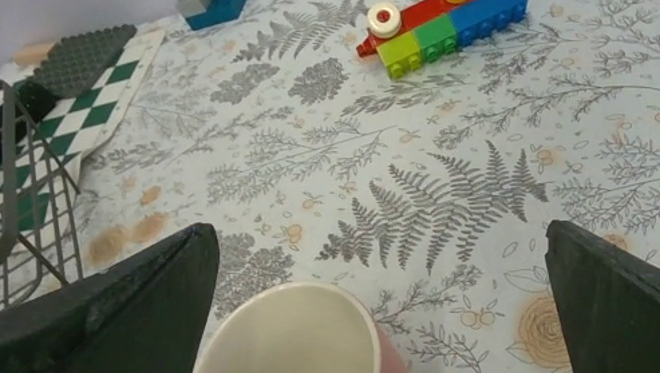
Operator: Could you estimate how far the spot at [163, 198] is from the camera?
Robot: About 510mm from the camera.
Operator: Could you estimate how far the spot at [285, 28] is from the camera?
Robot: About 620mm from the camera.
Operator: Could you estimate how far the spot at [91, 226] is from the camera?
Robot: About 525mm from the camera.
